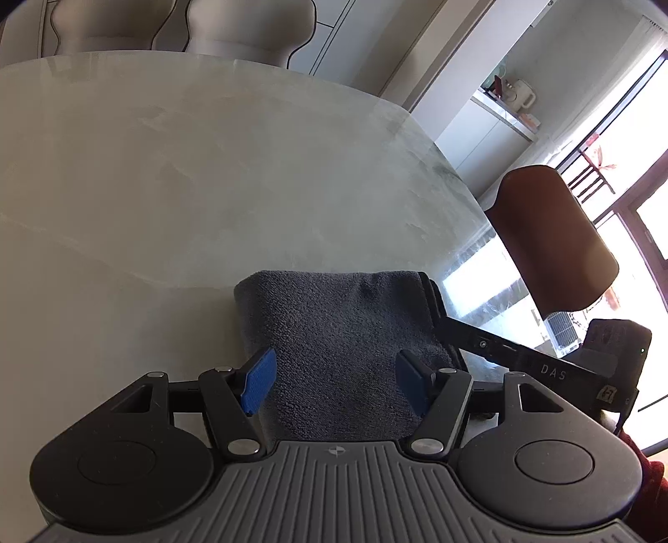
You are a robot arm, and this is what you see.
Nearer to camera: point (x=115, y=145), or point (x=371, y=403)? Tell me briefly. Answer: It's point (x=371, y=403).
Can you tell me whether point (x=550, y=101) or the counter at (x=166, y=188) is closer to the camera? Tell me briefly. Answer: The counter at (x=166, y=188) is closer to the camera.
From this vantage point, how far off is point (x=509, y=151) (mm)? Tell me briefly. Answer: Maybe 1870 millimeters.
